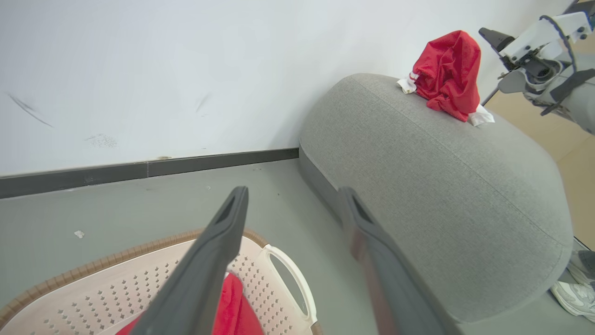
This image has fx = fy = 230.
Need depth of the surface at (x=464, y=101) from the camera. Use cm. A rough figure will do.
40
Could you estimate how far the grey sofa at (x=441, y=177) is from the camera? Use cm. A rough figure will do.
38
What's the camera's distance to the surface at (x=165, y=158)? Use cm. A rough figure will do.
50
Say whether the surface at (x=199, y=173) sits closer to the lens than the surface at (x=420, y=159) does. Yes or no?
no
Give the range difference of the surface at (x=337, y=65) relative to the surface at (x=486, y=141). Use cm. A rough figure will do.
16
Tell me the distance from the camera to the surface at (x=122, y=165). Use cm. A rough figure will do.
45
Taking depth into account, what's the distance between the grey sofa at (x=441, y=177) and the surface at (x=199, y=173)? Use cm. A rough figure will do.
51
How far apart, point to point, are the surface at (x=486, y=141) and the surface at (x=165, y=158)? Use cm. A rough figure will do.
63
